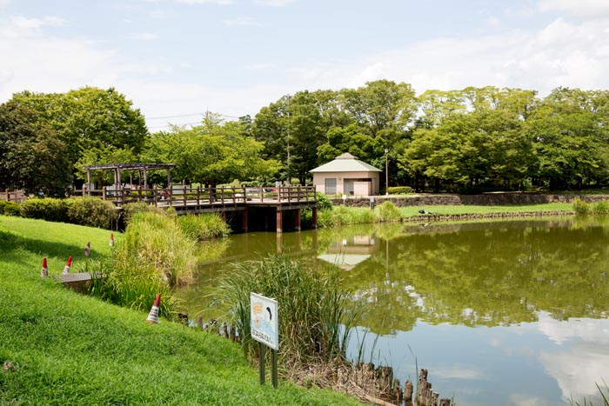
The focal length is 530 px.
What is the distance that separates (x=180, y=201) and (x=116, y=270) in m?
15.4

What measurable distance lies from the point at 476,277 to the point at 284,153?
40.3 metres

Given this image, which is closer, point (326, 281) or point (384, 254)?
point (326, 281)

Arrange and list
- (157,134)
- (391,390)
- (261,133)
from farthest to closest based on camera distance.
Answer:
(261,133), (157,134), (391,390)

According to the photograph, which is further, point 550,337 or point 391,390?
point 550,337

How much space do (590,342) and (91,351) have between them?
8485mm

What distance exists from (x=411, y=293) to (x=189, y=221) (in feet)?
40.9

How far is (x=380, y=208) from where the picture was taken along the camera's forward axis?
35.5 m

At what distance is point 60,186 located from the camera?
28.6m

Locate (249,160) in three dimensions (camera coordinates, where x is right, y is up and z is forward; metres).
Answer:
(-3.93, 3.03, 37.59)

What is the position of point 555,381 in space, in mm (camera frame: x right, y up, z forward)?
(3744, -2661, 7883)

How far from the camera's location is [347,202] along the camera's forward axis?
1590 inches

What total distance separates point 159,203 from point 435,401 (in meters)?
19.9

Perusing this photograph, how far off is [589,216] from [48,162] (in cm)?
3684

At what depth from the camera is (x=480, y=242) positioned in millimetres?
24438

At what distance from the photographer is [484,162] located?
145ft

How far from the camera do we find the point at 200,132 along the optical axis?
124 ft

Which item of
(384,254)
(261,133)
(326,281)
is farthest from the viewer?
(261,133)

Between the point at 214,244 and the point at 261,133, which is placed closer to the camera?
the point at 214,244

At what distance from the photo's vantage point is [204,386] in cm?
537

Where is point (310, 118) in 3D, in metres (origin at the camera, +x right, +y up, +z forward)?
(0.57, 8.50, 53.25)

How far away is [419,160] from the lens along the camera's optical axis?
4675 centimetres

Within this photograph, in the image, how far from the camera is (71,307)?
723 centimetres
